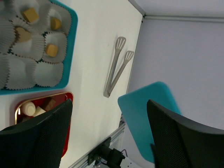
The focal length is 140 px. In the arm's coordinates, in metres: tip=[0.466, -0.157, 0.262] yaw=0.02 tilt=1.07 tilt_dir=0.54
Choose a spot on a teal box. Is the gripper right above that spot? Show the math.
Teal box: pixel (35, 90)
Going straight down, the gripper lands at: (12, 69)
Offset right in the image ≈ 0.023 m
Offset up in the image ≈ -0.049 m
Image right, in the arm's axes = (cos(yaw), sin(yaw)) = (cos(0.02), sin(0.02)) = (1.000, 0.020)
Image up, in the arm's axes = (-sin(yaw), cos(yaw)) = (-0.020, 1.000)
Move = offset right × image right + offset up × image up = 0.023 × (1.000, 0.020) + (-0.049) × (-0.020, 1.000) = (0.024, -0.049) m
Goal = tip + move = (0.466, -0.157) + (0.024, -0.049) = (0.490, -0.206) m
Distance to move = √(0.024² + (-0.049)²) = 0.055 m
Lined up (within 0.02 m)? 0.055 ≥ 0.02, so no
